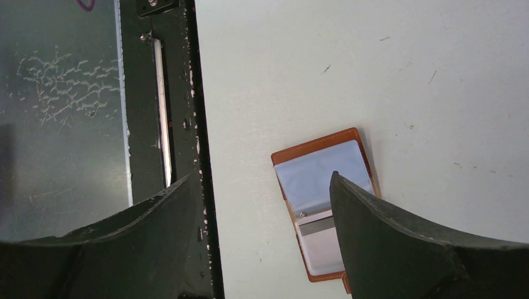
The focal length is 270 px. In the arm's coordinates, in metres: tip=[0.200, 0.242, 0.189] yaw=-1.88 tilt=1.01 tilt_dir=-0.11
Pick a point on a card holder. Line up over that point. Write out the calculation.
Card holder: at (305, 163)
Going straight down, the gripper lands at: (308, 175)
Offset right in the picture ≈ -0.002 m
Offset up in the picture ≈ 0.014 m
Picture right, in the arm's axes = (cos(yaw), sin(yaw)) = (cos(-1.88), sin(-1.88)) = (-0.304, -0.953)
Picture up, in the arm's axes = (-sin(yaw), cos(yaw)) = (0.953, -0.304)
Move = offset right * picture right + offset up * picture up = -0.002 * (-0.304, -0.953) + 0.014 * (0.953, -0.304) = (0.014, -0.002) m
New position = tip + move = (0.200, 0.242) + (0.014, -0.002) = (0.214, 0.240) m
Distance to move = sqrt(0.014^2 + (-0.002)^2) = 0.014 m
Already lined up (within 0.02 m)? 0.014 < 0.02, so yes
